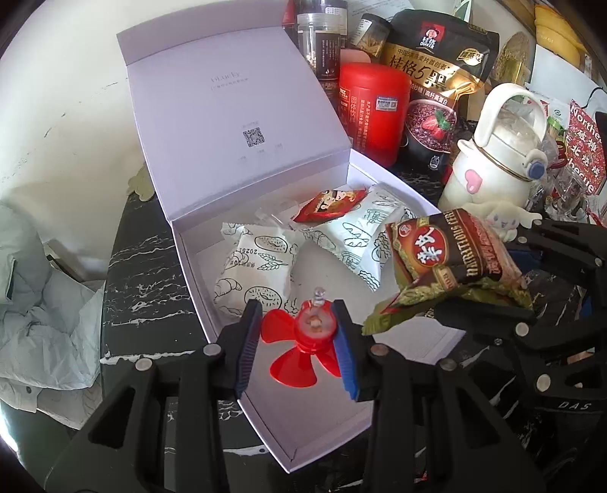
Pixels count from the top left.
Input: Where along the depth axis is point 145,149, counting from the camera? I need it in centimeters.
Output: Seen from the camera, point 145,149 lies at a depth of 18.6 cm.
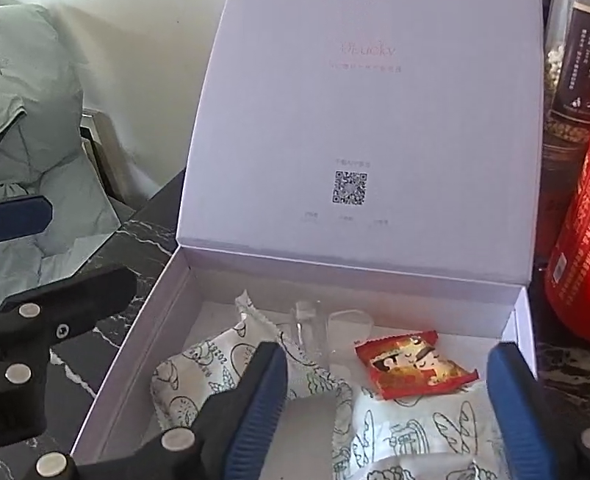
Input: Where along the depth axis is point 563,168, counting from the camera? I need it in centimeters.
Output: Seen from the camera, point 563,168 lies at a depth of 25.0 cm.
